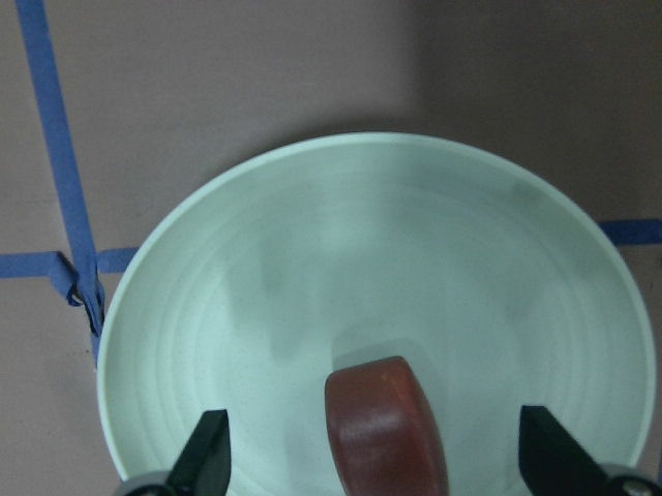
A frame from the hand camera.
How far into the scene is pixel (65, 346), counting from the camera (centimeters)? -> approximately 19.9 cm
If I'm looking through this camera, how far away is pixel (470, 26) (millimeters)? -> approximately 162 mm
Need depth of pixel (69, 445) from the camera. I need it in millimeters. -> approximately 212 mm
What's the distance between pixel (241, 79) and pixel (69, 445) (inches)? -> approximately 6.9 in
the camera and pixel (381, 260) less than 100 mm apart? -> no
